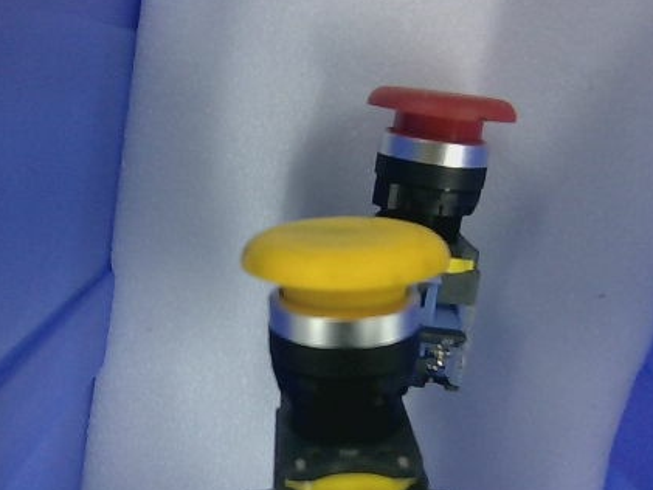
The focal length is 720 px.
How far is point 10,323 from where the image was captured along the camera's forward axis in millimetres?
159

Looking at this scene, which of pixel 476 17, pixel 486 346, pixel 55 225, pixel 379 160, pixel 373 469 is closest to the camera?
pixel 373 469

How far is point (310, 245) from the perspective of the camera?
0.135 meters

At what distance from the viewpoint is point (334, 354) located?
13.3 centimetres

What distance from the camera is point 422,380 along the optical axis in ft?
0.682

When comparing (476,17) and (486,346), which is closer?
(476,17)

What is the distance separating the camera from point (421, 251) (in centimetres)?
13.9

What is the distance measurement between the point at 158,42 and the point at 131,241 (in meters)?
0.064

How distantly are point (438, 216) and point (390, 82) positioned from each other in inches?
2.13

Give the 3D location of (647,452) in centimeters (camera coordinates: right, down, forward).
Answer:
(10.6, 6.8, 23.8)

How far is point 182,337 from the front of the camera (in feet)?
0.797

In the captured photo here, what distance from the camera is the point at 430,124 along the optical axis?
191mm

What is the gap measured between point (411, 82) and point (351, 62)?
0.020 metres

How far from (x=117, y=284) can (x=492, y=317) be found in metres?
0.127

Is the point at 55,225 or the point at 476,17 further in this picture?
the point at 476,17

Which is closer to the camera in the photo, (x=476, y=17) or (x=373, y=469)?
(x=373, y=469)

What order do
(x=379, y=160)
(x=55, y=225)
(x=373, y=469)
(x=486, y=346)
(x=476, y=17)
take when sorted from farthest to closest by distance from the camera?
(x=486, y=346), (x=476, y=17), (x=379, y=160), (x=55, y=225), (x=373, y=469)

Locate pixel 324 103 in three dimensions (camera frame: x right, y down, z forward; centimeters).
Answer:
(-0.1, -4.4, 22.6)

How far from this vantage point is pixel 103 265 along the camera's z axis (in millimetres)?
228

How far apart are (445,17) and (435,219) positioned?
0.068 metres

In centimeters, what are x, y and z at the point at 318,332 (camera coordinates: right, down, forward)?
(-0.1, 1.6, 13.3)

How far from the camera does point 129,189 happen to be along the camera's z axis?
0.758 feet

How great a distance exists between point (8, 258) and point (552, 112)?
16.4 centimetres
